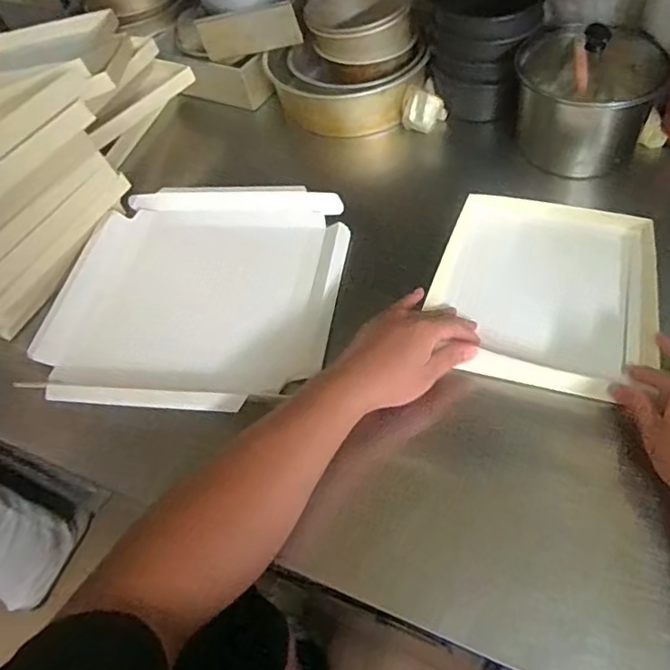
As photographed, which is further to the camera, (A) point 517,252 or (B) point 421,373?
(A) point 517,252

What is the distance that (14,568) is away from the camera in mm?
1162

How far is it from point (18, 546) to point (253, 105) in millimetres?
917

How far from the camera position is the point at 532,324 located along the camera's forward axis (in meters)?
0.586

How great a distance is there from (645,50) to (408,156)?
0.364 meters

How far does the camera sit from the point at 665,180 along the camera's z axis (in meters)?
0.740

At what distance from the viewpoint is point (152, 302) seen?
26.76 inches

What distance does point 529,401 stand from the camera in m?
0.547

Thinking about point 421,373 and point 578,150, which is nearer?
point 421,373

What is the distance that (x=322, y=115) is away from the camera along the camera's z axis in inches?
31.00

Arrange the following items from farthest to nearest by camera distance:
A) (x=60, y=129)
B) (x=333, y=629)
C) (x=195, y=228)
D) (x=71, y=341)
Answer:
1. (x=333, y=629)
2. (x=195, y=228)
3. (x=71, y=341)
4. (x=60, y=129)

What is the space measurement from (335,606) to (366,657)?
0.107 m

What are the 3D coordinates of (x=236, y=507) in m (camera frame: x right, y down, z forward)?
(-0.075, 0.135, 0.466)

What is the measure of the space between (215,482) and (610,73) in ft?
2.359

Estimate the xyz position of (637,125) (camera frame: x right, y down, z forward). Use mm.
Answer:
(396, -273, 645)

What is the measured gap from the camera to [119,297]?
68.3cm

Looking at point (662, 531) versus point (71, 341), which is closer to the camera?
point (662, 531)

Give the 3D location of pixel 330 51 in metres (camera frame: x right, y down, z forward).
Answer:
(-0.006, -0.447, 0.816)

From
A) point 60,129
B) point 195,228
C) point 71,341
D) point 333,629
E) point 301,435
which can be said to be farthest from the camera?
point 333,629

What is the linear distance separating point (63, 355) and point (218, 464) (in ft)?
0.933

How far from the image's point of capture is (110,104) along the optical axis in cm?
82.4

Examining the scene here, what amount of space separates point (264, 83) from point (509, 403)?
63.2 centimetres

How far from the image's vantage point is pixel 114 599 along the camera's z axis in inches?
16.95
